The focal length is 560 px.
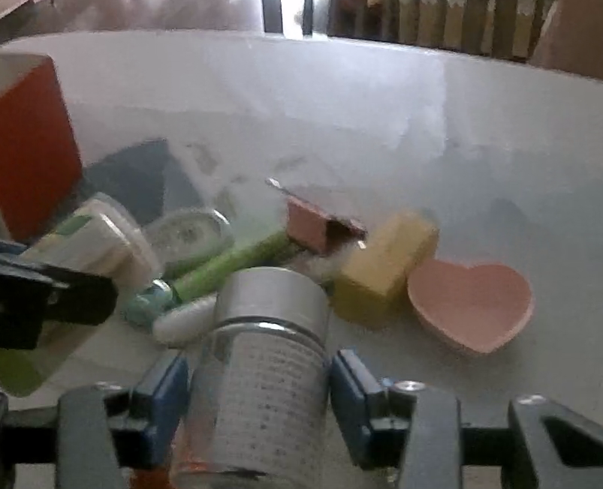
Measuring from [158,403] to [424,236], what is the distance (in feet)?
0.833

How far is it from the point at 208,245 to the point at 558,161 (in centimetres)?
30.3

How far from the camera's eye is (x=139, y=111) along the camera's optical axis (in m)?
0.510

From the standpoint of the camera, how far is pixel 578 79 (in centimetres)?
55.7

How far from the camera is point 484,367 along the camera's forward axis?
0.995 ft

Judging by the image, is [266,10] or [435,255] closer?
[435,255]

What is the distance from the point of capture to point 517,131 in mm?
476

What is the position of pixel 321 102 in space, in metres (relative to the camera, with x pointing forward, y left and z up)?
(0.511, -0.019, 0.132)

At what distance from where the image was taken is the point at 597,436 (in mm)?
78

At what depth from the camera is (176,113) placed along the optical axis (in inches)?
19.77

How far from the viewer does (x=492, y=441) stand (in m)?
0.089

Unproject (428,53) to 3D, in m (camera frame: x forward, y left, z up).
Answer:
(0.586, -0.143, 0.210)

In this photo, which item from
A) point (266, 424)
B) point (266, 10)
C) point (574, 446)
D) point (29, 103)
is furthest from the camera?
point (266, 10)

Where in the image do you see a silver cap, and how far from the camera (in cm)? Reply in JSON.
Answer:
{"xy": [271, 298], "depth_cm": 14.3}

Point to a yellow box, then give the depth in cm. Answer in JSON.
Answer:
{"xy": [387, 276], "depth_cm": 31.2}

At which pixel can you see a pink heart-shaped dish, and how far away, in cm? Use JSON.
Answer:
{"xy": [473, 306], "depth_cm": 31.2}

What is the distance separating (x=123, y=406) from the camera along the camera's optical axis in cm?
10.1

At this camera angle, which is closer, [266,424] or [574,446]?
[574,446]

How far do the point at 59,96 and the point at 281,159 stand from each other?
0.182 m

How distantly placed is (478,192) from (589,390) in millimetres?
181
